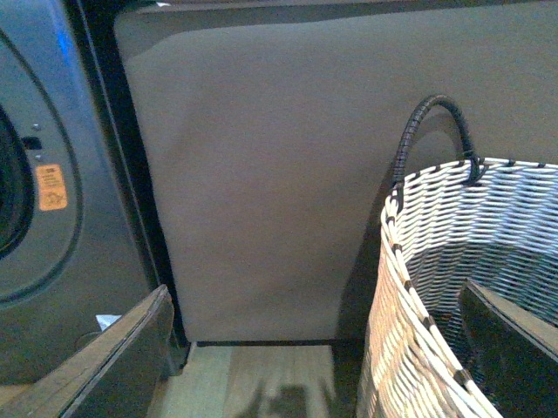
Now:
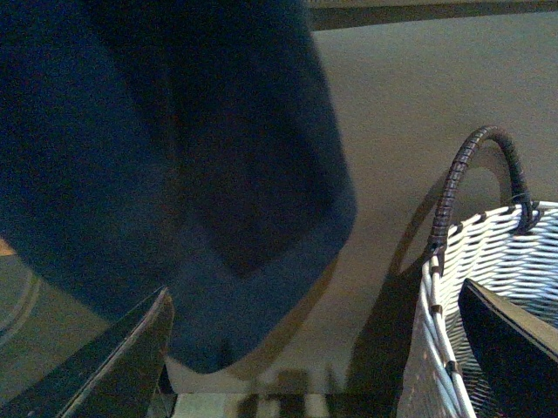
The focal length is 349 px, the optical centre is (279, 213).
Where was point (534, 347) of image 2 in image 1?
on the gripper
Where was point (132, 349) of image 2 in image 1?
on the gripper
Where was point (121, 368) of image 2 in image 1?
on the gripper
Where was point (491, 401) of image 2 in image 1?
on the gripper
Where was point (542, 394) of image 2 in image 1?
on the gripper
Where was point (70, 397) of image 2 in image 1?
on the gripper
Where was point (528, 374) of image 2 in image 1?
on the gripper
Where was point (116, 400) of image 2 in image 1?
on the gripper
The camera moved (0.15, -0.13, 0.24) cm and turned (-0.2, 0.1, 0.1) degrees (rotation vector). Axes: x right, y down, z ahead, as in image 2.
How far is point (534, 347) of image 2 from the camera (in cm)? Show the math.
Match in image 1: it moves with the camera, so can't triangulate
Depth by eye: about 7.3 cm
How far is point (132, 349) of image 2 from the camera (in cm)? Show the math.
Match in image 1: it moves with the camera, so can't triangulate
Depth by eye: about 7.5 cm
